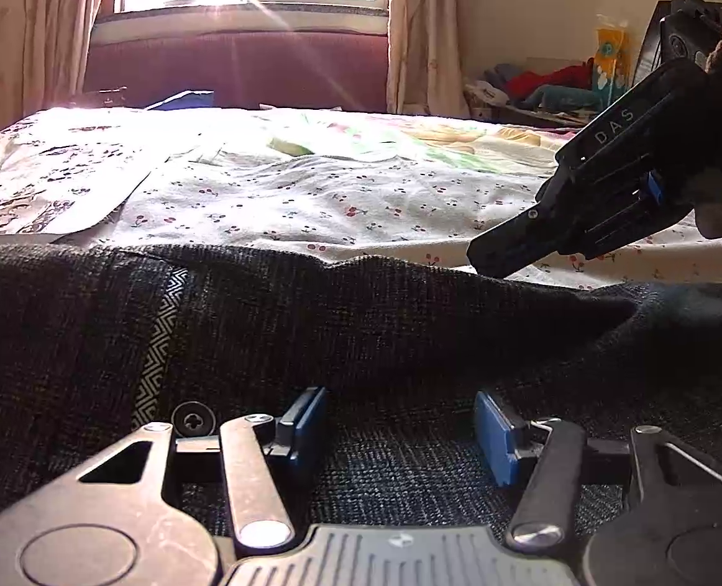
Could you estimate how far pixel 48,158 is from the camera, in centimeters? 54.1
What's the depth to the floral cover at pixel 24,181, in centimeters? 43.5
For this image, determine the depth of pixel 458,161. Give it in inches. 24.2
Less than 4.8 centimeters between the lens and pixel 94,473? No
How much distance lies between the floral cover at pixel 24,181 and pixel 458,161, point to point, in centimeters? 56.9
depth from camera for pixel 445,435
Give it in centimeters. 15.2
